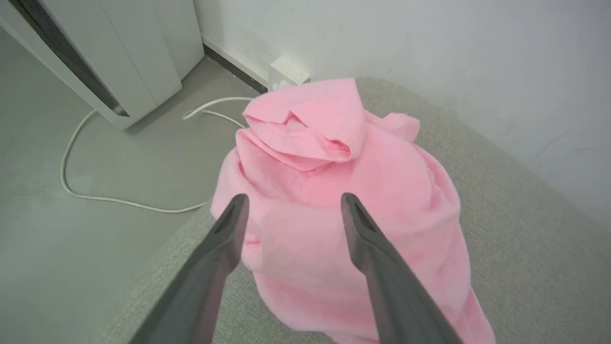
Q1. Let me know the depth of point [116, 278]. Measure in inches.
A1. 19.9

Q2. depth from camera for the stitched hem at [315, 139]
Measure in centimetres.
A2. 18.8

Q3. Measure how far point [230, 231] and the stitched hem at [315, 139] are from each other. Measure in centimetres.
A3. 12.2

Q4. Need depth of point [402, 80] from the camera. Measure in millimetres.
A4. 431

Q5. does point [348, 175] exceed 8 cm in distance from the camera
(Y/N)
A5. Y.

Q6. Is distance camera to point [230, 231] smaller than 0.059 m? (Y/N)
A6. N.

